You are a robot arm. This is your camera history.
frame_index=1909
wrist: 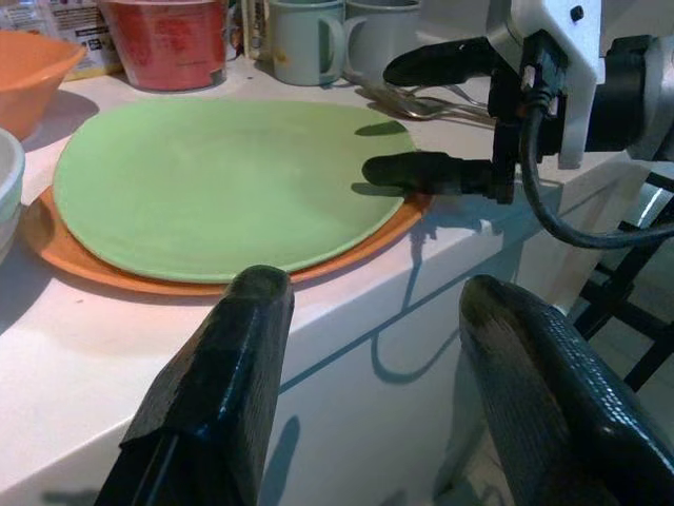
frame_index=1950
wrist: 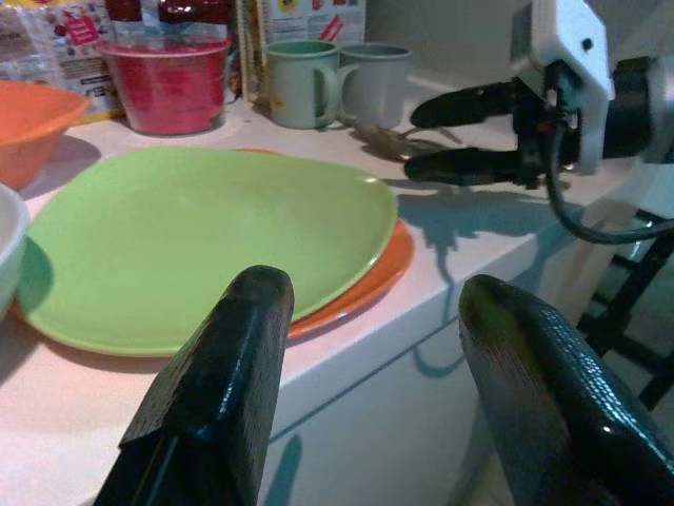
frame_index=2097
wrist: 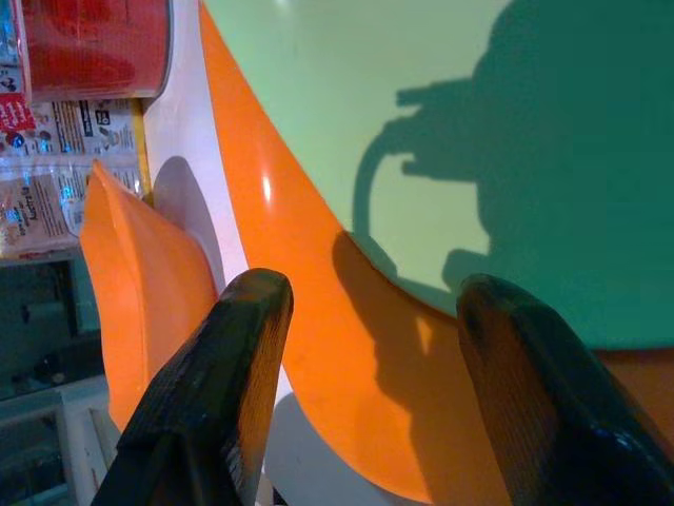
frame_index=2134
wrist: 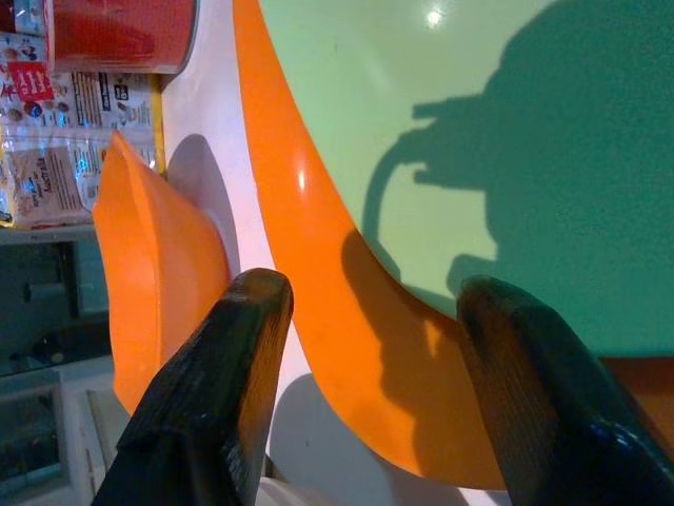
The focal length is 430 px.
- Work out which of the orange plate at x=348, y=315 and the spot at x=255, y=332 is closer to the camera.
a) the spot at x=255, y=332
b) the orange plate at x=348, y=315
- a) the spot at x=255, y=332
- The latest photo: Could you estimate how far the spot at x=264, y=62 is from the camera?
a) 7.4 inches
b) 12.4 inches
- a) 7.4 inches
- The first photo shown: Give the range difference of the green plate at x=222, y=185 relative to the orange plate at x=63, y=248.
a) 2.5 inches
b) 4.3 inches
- a) 2.5 inches
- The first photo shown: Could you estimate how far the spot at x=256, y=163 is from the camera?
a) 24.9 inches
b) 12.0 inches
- b) 12.0 inches
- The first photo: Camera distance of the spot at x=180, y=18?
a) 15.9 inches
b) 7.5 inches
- a) 15.9 inches
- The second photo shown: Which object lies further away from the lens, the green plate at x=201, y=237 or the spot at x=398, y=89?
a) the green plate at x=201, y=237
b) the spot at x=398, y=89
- b) the spot at x=398, y=89
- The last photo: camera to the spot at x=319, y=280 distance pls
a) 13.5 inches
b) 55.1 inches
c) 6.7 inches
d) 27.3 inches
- c) 6.7 inches
